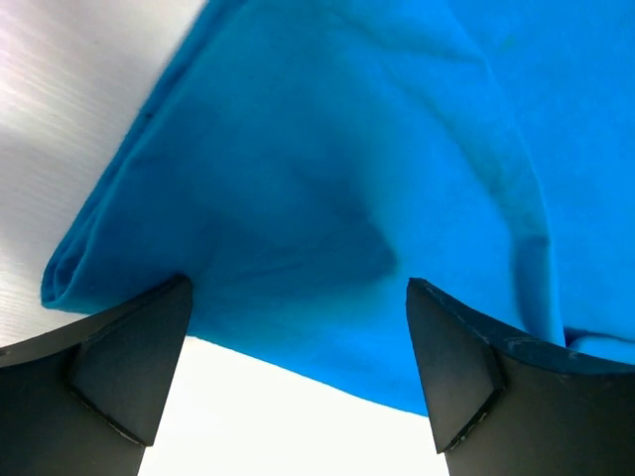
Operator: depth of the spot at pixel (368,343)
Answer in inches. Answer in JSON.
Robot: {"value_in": 7.5}
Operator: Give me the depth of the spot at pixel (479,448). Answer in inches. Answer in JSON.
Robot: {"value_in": 3.3}
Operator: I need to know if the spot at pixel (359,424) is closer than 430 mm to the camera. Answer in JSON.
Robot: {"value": true}
